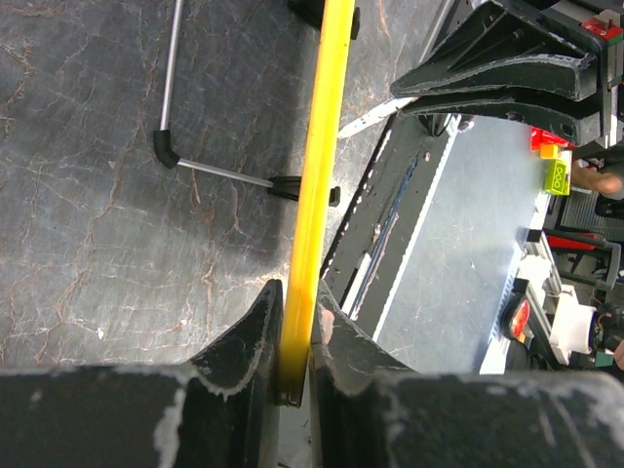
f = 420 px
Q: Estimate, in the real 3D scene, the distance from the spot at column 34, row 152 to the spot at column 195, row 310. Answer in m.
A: 0.147 m
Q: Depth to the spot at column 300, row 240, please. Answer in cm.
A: 9.6 cm
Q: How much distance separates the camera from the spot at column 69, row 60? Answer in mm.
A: 234 mm
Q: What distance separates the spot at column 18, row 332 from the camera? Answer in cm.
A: 22.7 cm
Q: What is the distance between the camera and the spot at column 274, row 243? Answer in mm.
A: 362 mm
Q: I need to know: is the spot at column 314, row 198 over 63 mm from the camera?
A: yes
